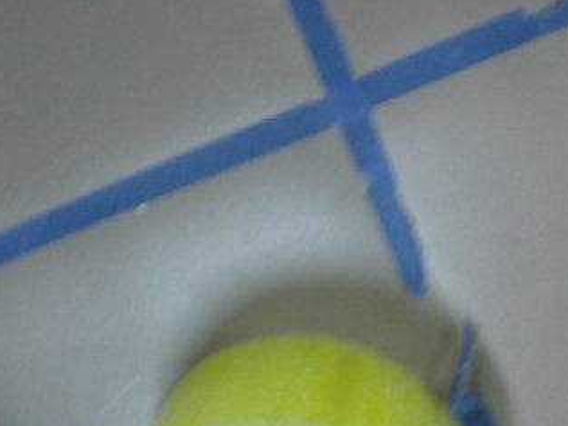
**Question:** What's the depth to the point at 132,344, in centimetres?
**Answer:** 27.3 centimetres

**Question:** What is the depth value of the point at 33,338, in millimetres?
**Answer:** 278 millimetres

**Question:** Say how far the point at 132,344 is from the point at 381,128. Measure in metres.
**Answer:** 0.108 metres

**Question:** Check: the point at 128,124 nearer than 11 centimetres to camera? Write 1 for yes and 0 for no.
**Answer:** 0

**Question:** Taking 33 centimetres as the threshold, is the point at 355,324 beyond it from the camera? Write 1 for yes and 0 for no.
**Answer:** 0

